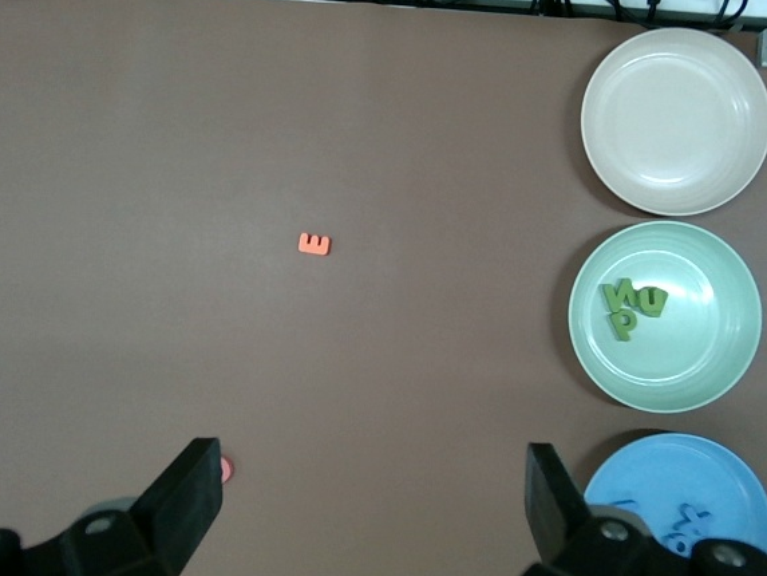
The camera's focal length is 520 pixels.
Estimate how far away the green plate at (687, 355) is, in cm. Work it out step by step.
Physical size ≈ 19.6 cm
Edge pixels: (569, 316), (760, 316)
Apparent size = 760 − 569 = 191 px
Distance from the camera = focal length × physical size ÷ apparent size = 520 × 19.6 ÷ 191 = 53.4 cm
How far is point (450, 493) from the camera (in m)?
0.561
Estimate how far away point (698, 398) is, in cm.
53.4
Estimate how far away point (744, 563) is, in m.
0.093
